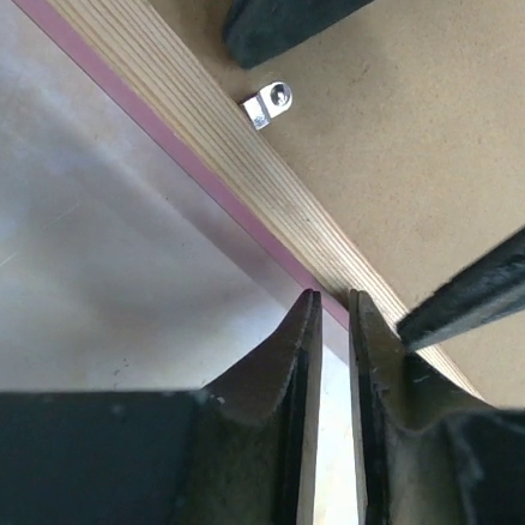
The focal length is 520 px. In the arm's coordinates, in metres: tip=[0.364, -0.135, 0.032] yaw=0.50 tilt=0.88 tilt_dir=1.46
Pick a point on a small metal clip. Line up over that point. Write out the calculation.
Small metal clip: at (267, 104)
Where the gripper would land: (334, 304)
Error right in the image ≈ -0.017 m
Error up in the image ≈ 0.056 m
Image right, in the arm's axes = (cos(yaw), sin(yaw)) = (cos(0.50), sin(0.50)) = (0.878, 0.479)
Image up, in the arm's axes = (-sin(yaw), cos(yaw)) = (-0.479, 0.878)
Move = error right × image right + error up × image up = -0.017 × (0.878, 0.479) + 0.056 × (-0.479, 0.878) = (-0.042, 0.041) m
New position = tip + move = (0.364, -0.135) + (-0.042, 0.041) = (0.322, -0.094) m
Length of the move = √((-0.042)² + 0.041²) = 0.059 m
Lined up before the move (within 0.02 m)? 0.059 ≥ 0.02, so no
